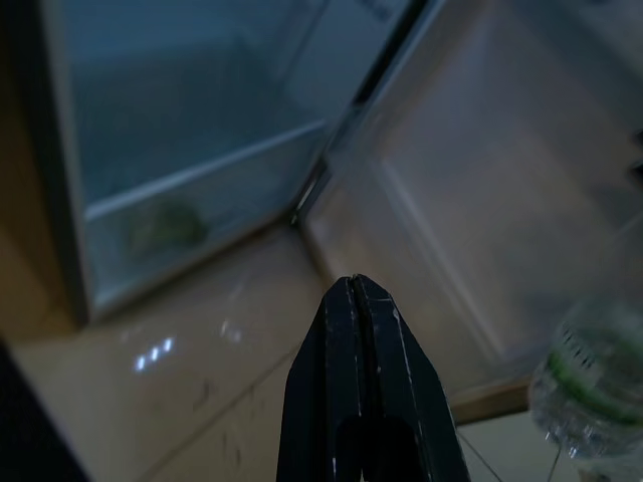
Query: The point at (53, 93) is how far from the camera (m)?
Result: 0.301 m
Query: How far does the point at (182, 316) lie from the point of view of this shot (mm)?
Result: 800 mm
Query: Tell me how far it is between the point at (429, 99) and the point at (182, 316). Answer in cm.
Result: 60.2 cm
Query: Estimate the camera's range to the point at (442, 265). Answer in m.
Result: 0.614 m
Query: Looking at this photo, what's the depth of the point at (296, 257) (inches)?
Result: 36.7 in
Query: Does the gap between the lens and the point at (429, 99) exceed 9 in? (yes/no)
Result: Yes
